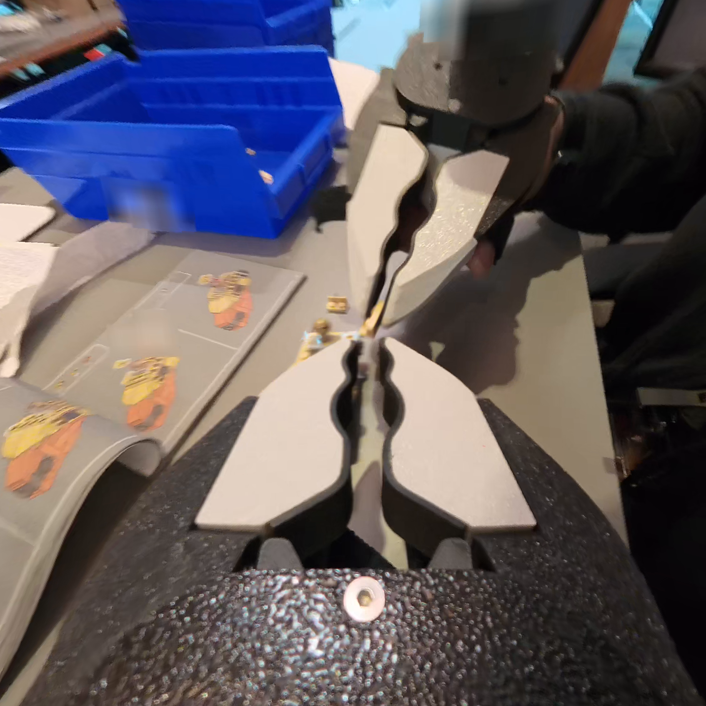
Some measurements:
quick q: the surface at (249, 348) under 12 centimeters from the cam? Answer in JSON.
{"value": false}
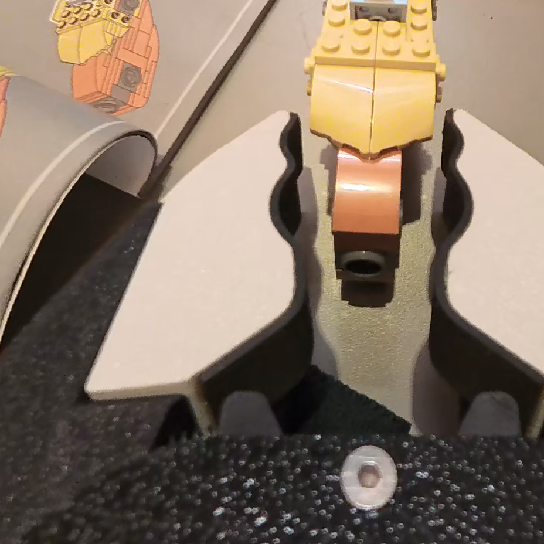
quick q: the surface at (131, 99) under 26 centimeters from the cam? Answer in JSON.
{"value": true}
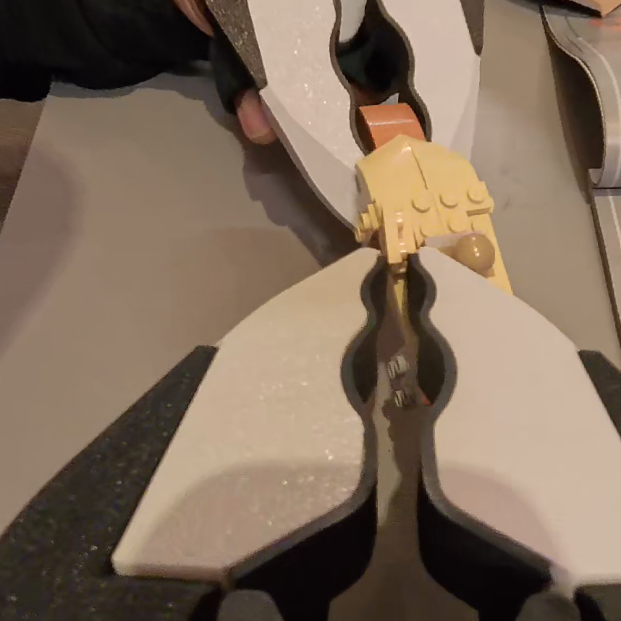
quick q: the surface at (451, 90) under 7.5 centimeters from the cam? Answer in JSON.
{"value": false}
